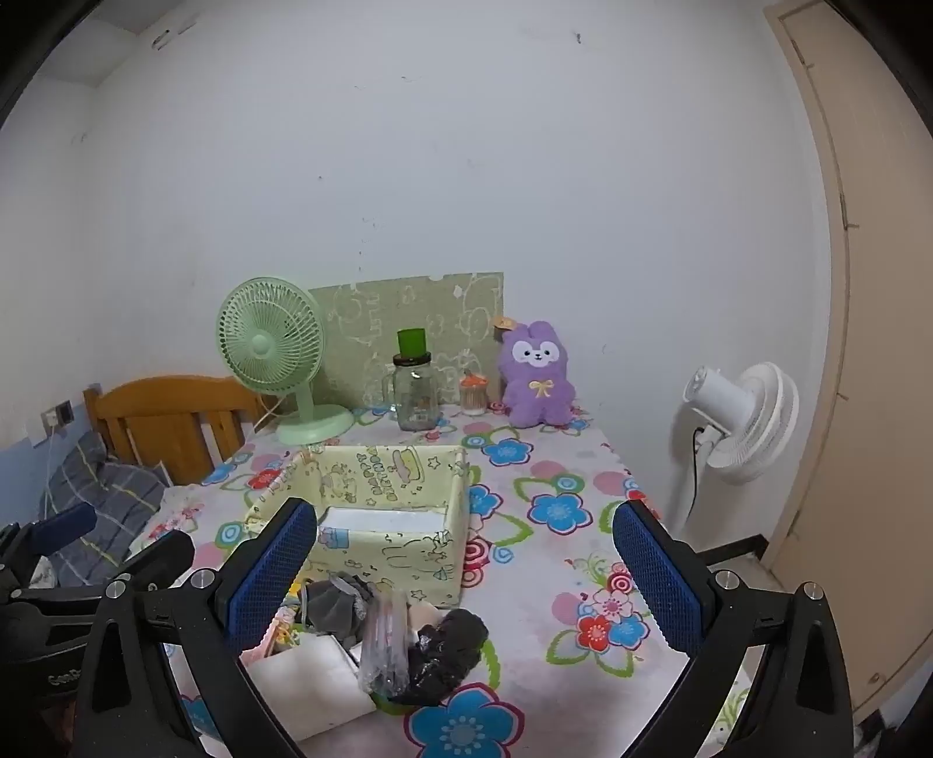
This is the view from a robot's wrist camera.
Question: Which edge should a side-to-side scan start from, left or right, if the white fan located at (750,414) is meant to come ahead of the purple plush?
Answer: right

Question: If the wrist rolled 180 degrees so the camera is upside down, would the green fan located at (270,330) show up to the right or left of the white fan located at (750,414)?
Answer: right

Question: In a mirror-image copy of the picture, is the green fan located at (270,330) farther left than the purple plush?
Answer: no

